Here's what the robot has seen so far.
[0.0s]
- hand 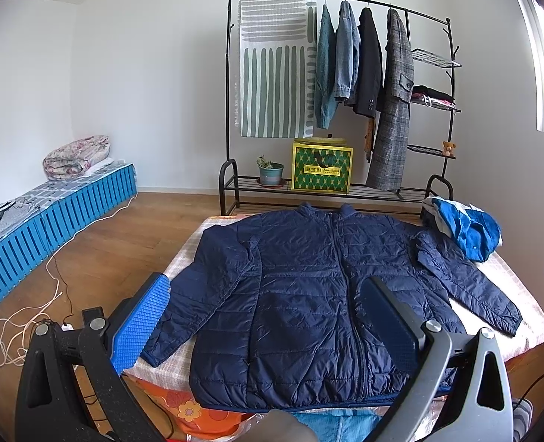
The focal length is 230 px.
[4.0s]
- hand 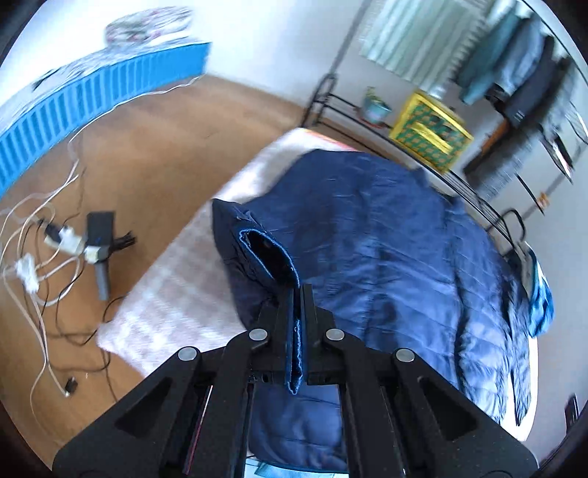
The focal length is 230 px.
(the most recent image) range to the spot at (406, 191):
0.49 m
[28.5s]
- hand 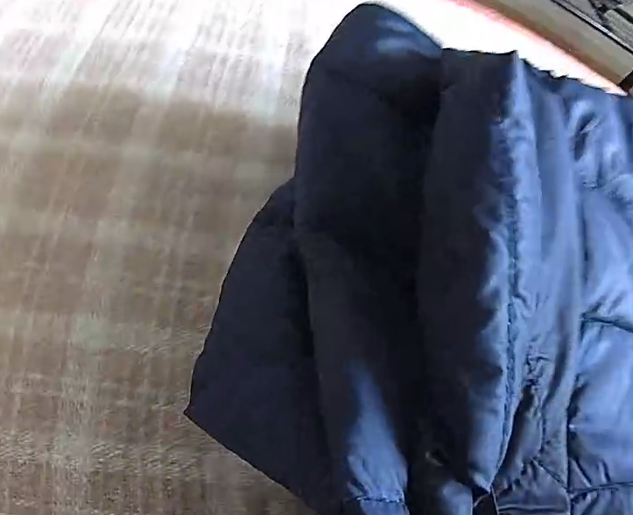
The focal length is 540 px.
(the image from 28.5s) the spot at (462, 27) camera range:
0.38 m
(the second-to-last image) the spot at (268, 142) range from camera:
1.05 m
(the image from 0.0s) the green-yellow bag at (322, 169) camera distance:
1.25 m
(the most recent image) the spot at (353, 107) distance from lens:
0.12 m
